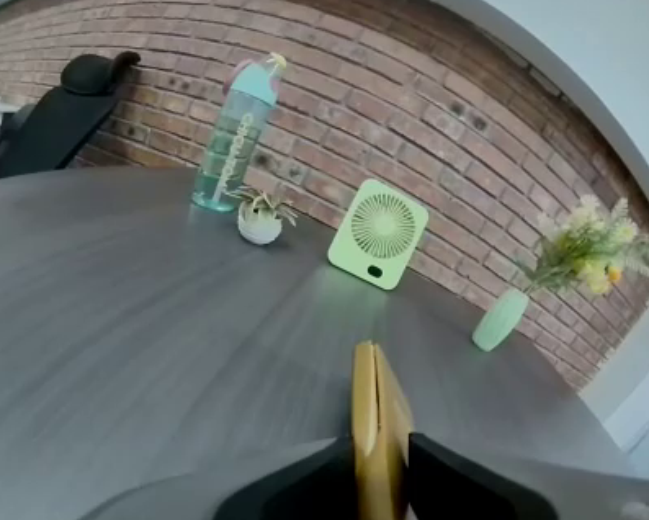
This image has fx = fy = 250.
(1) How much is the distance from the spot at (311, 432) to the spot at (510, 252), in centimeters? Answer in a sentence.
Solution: A string stretched from the spot at (311, 432) to the spot at (510, 252) would measure 73.7 cm.
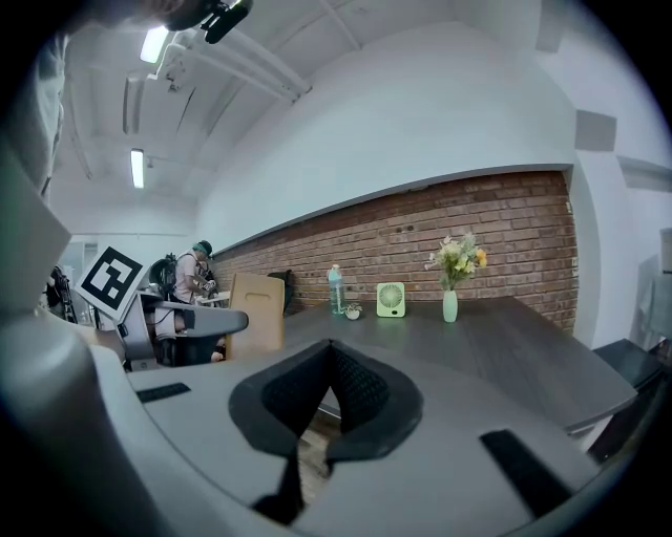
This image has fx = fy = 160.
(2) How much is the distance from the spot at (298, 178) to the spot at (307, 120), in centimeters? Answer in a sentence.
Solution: A string stretched from the spot at (298, 178) to the spot at (307, 120) would measure 60.1 cm.
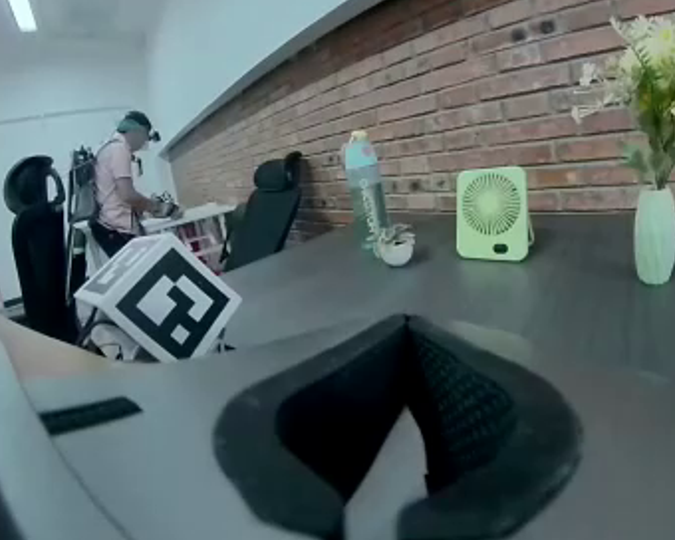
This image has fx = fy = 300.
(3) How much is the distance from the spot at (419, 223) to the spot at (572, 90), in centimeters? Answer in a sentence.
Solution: A string stretched from the spot at (419, 223) to the spot at (572, 90) would measure 52.0 cm.
